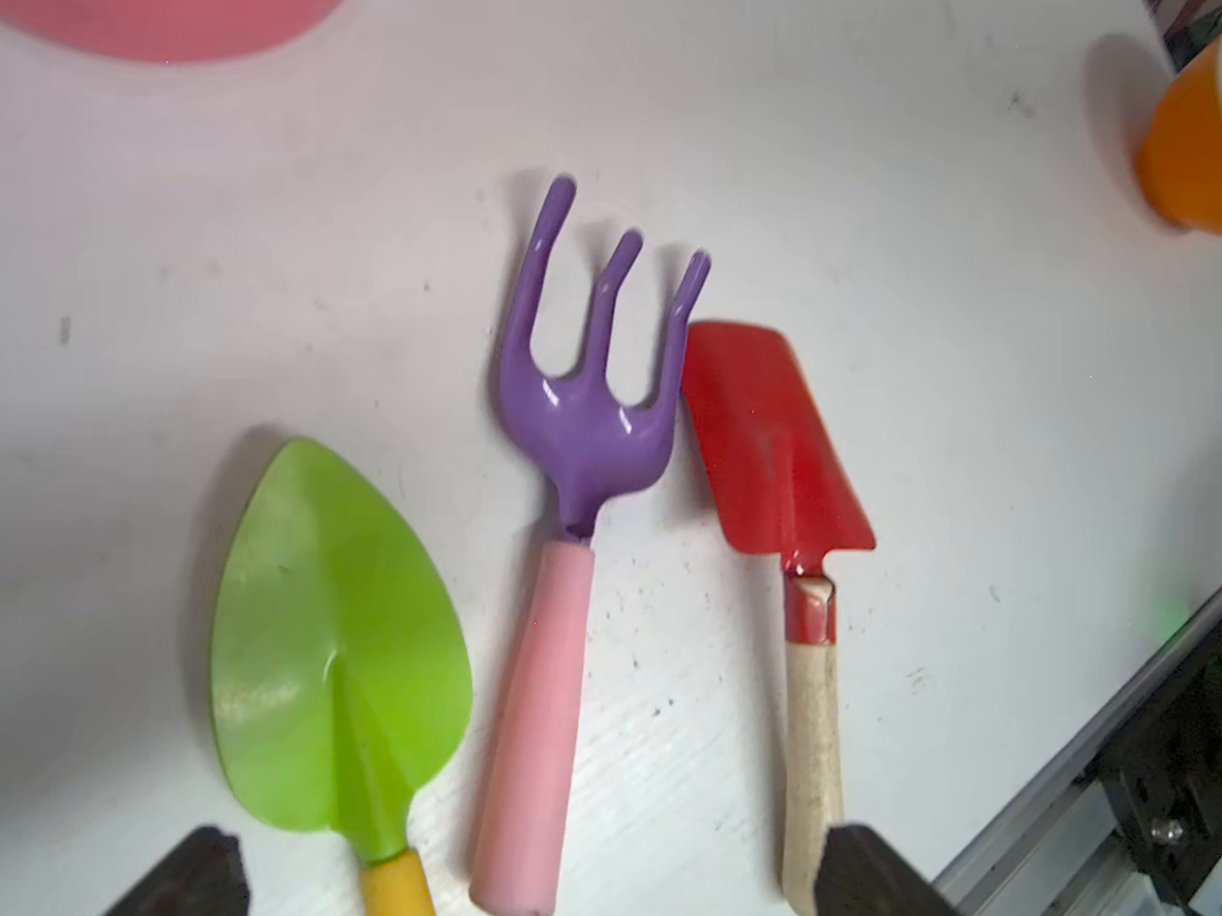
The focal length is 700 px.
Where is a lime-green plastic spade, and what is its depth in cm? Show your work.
Position in the image: (336, 644)
Opposite edges: (225, 774), (443, 763)
Apparent size = √((443 - 225)² + (774 - 763)²) = 218 px
Actual size ≈ 6.0 cm
Depth = focal length · actual size / apparent size = 700 · 6.0 / 218 = 19.3 cm
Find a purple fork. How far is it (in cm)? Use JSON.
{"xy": [598, 446], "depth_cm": 24.7}
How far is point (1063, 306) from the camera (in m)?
0.380
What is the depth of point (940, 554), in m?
0.311
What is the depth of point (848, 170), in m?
0.333
